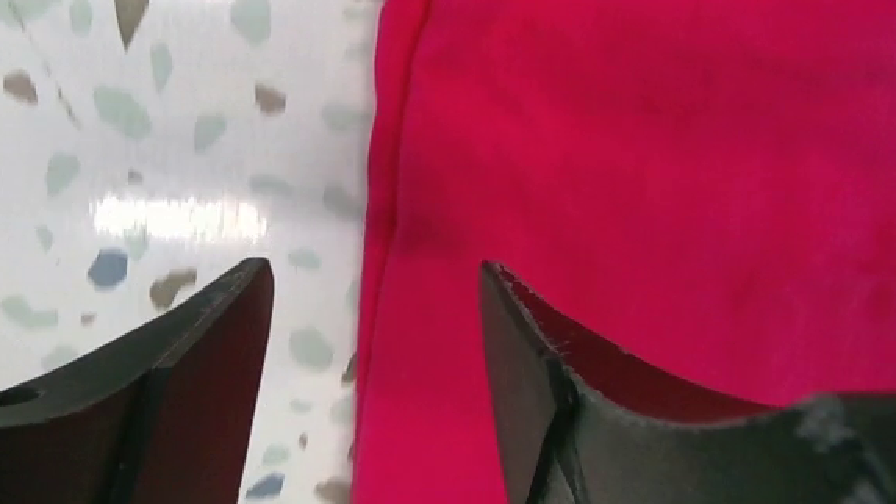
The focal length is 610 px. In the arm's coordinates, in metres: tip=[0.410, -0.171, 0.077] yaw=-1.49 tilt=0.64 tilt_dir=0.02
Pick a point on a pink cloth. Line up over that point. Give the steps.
Pink cloth: at (635, 110)
Going straight down, the gripper lands at: (372, 207)
Gap right in the picture ≈ 0.086 m
Gap up in the picture ≈ 0.033 m
Picture right, in the arm's axes = (cos(yaw), sin(yaw)) = (cos(-1.49), sin(-1.49)) = (0.081, -0.997)
Picture up, in the arm's axes = (-sin(yaw), cos(yaw)) = (0.997, 0.081)
Move = gap right * picture right + gap up * picture up = 0.086 * (0.081, -0.997) + 0.033 * (0.997, 0.081) = (0.040, -0.083) m
Goal = tip + move = (0.410, -0.171) + (0.040, -0.083) = (0.450, -0.254) m
Length of the move = sqrt(0.040^2 + (-0.083)^2) = 0.092 m
Lined up already (within 0.02 m)? 0.092 >= 0.02, so no
